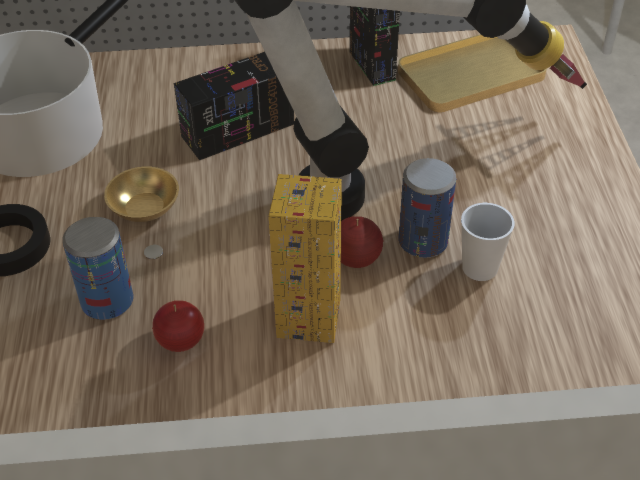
- What is the distance between the camera and the spot at (336,116)? Tell me briefly.
- I'd estimate 1.21 m.
- I need the actual distance from the spot at (270,277) to the can at (426,207), not the on-screen one. Tell me briefly.
- Looks like 0.22 m.
- What depth would a depth sensor at the camera report for the tray at (466,72)? Tell me briefly.
- 1.54 m from the camera.
- Camera distance of the can at (426,207)? Tell me briefly.
- It's about 1.20 m away.
- What depth does the camera see the box at (231,106) at? Tell me briefly.
- Around 1.37 m.
- Is it the case that the spot at (200,138) lies farther from the camera than the cup at (481,250)?
- Yes
